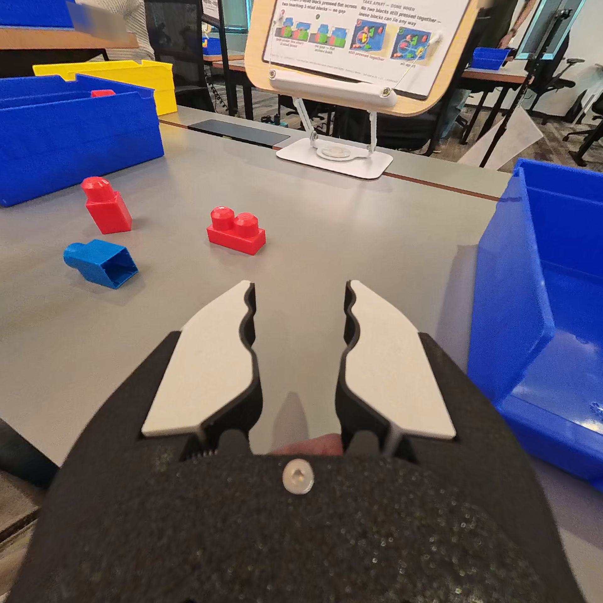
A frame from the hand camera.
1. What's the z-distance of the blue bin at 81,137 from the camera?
0.374 m
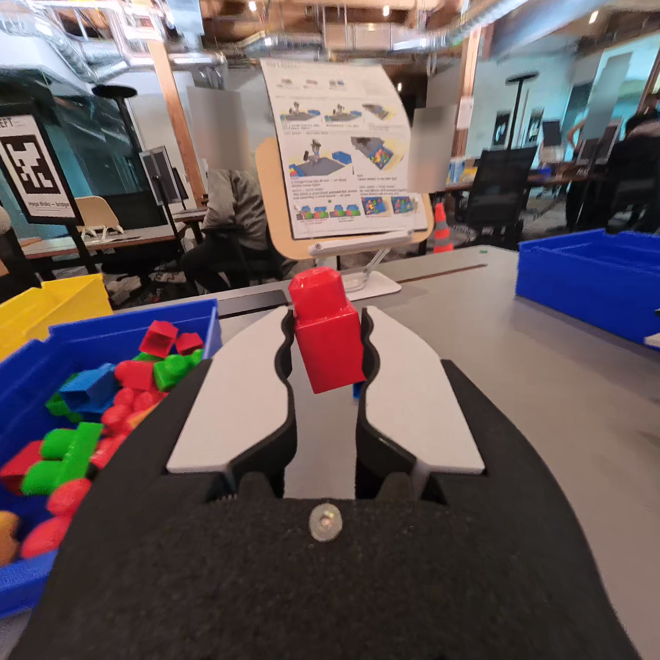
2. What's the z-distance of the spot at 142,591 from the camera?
0.041 m
